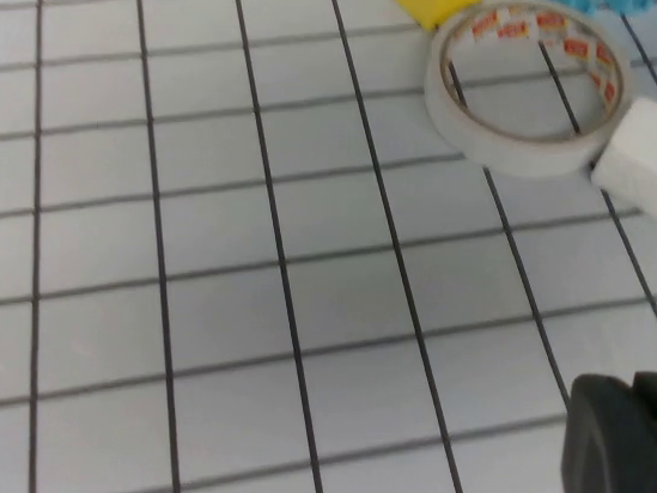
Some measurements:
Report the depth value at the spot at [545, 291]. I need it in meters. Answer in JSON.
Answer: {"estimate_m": 0.304}
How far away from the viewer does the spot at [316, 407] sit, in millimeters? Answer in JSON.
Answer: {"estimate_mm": 278}
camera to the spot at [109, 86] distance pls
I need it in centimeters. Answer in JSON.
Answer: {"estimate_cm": 35.5}
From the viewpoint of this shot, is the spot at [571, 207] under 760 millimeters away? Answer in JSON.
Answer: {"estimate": true}
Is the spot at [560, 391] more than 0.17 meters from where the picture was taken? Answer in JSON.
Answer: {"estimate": true}
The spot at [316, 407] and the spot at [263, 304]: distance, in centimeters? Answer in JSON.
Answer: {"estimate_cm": 4.8}
